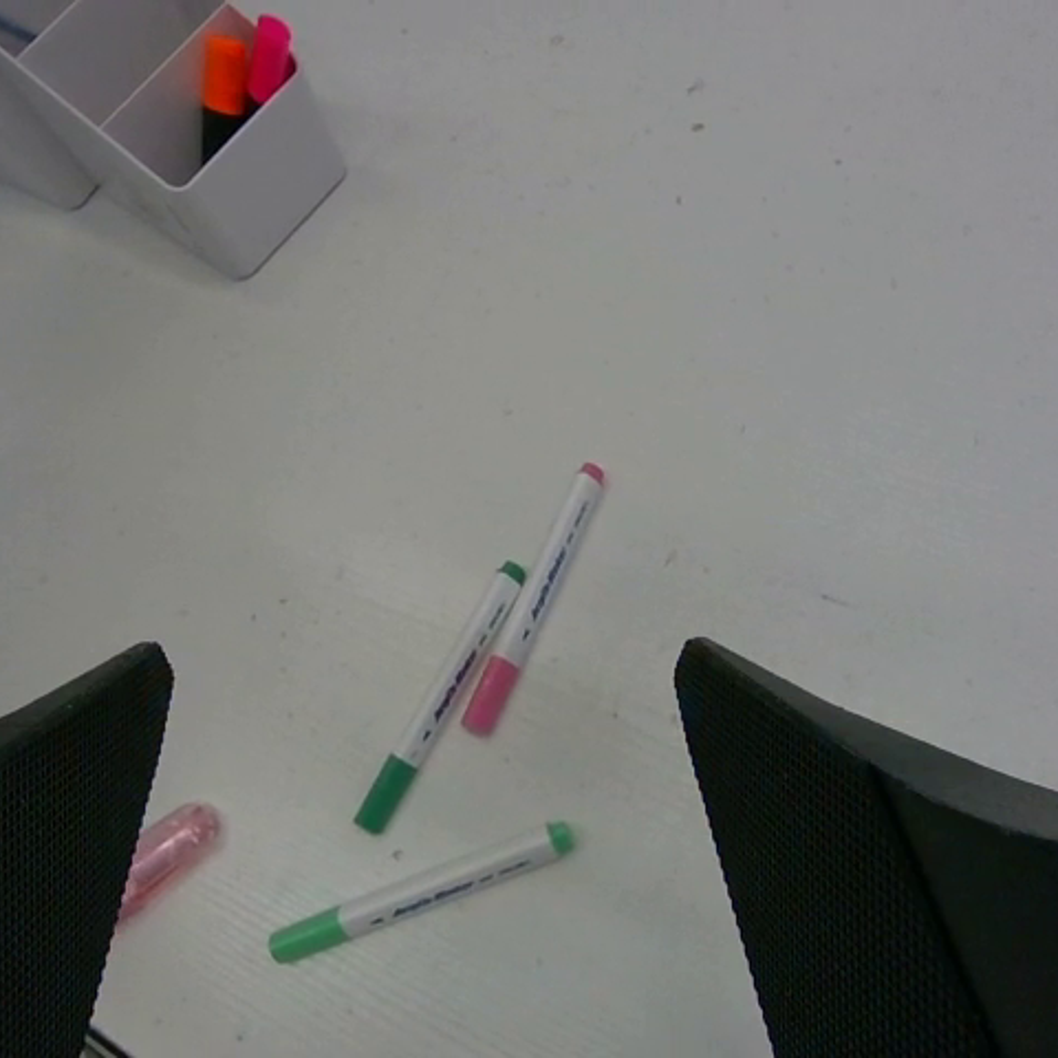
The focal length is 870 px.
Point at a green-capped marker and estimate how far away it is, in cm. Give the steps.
Location: (439, 704)
Opposite edges: (365, 830), (518, 565)
Size in the image = sqrt((518 - 365)^2 + (830 - 565)^2) = 306 px
Actual size ≈ 12.2 cm
Distance from the camera = focal length * actual size / size in the image = 870 * 12.2 / 306 = 34.7 cm
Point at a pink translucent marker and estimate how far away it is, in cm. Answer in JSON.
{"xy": [184, 836], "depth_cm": 35.5}
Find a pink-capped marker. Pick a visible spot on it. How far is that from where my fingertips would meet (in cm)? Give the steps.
Where the fingertips would meet: at (421, 647), depth ≈ 14.9 cm
Pink-capped marker: at (567, 534), depth ≈ 36.1 cm
Forward = object depth - fingertip depth = 36.1 - 14.9 = 21.2 cm
Right of the fingertips ≈ 5.9 cm
Down from the fingertips ≈ -2.1 cm
Straight-line distance = sqrt(forward^2 + right^2 + down^2) = sqrt(21.2^2 + 5.9^2 + (-2.1)^2) = 22.1 cm
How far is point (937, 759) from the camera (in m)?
0.09
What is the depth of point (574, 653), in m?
0.35
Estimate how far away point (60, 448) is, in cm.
46.6
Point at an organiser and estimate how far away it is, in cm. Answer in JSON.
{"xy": [62, 98], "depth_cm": 41.4}
